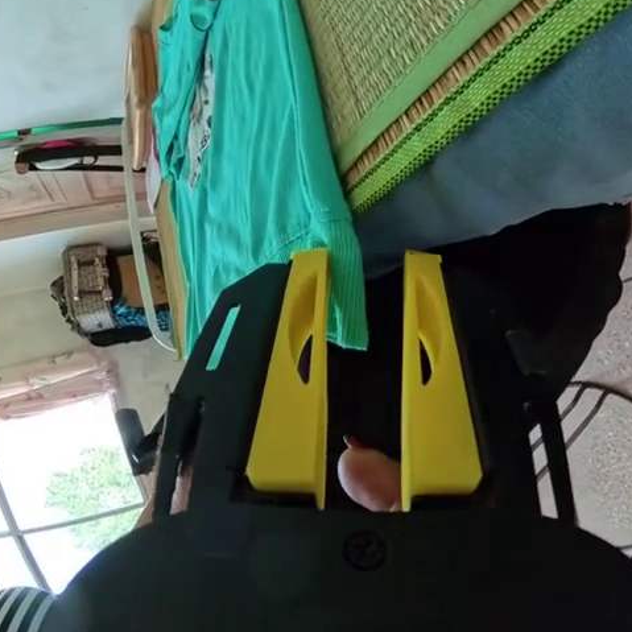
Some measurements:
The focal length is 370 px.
Measured from the camera, the farther of pixel 355,13 and pixel 139,389 is pixel 139,389.
The estimated depth of pixel 206,162 from the camera is 0.477 meters.
The distance between the lens and pixel 195,309 is 0.700 meters.
Behind pixel 217,199, at a greater camera distance, sits pixel 90,541, by 2.406 meters.
